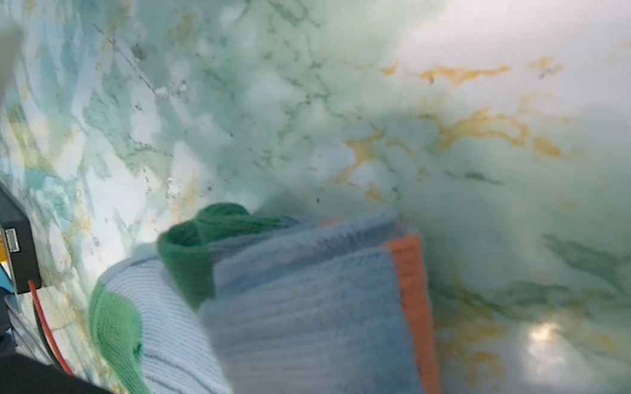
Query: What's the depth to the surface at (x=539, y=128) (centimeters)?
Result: I'd say 6.9 centimeters.
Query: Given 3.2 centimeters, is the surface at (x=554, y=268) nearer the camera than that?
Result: Nope
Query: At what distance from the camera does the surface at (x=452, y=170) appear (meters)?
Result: Estimated at 0.083 meters.
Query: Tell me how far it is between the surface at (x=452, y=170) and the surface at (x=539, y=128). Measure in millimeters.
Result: ~19 millimeters
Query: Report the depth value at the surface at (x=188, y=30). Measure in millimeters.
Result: Depth: 151 millimeters.
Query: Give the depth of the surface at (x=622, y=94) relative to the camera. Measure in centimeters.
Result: 5.9 centimeters.
